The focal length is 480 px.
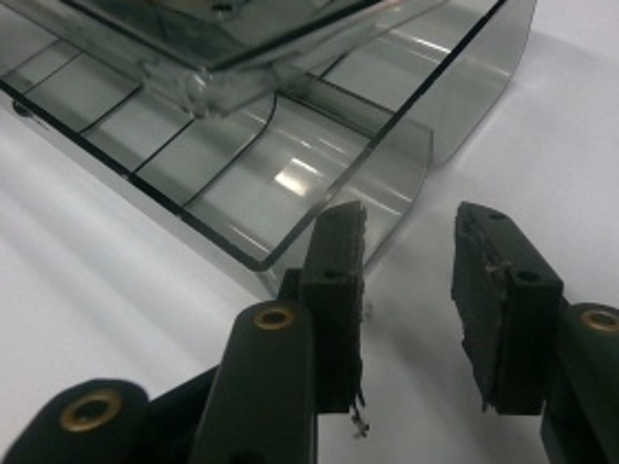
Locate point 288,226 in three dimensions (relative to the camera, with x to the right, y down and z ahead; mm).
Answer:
(-6, -2, 148)

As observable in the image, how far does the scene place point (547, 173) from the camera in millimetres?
143

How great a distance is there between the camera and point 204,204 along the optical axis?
6.26 inches

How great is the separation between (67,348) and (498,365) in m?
0.122

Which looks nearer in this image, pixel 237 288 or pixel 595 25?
pixel 237 288

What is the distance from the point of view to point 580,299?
0.401 feet

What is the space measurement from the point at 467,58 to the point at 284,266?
3.03 inches

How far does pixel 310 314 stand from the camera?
71mm

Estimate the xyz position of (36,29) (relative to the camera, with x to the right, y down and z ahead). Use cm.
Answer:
(-12.2, -9.2, 22.8)

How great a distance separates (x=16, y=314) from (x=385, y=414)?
0.373 feet

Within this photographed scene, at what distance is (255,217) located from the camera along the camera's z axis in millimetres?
152

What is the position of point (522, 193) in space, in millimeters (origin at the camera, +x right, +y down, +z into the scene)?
(66, -12, 141)

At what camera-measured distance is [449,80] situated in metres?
0.117

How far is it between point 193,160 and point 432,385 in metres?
0.107

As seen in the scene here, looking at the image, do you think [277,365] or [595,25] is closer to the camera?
[277,365]

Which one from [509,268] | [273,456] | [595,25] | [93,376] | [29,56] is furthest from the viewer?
[29,56]

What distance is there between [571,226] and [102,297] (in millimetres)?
140

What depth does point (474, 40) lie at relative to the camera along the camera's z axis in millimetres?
116

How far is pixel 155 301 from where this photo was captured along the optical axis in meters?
0.147

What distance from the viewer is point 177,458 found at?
0.064 m

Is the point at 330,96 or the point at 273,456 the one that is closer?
the point at 273,456

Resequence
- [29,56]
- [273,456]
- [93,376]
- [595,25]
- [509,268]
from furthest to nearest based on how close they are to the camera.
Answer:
[29,56] → [595,25] → [93,376] → [509,268] → [273,456]

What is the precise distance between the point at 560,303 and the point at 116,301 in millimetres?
125
